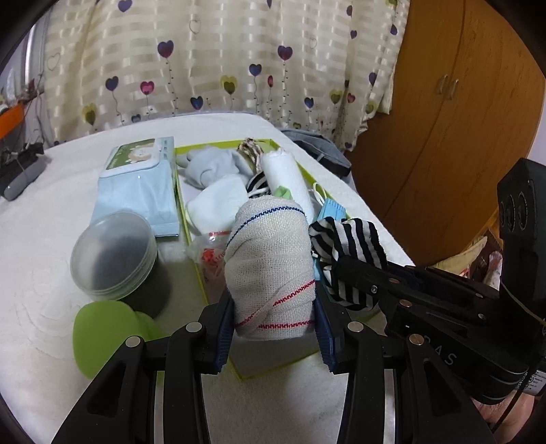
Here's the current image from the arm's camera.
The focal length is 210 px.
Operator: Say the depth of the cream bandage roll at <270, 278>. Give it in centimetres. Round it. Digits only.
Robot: 9
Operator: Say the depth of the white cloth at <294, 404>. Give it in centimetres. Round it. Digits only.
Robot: 11
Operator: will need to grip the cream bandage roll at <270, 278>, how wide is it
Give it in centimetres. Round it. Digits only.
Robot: 4
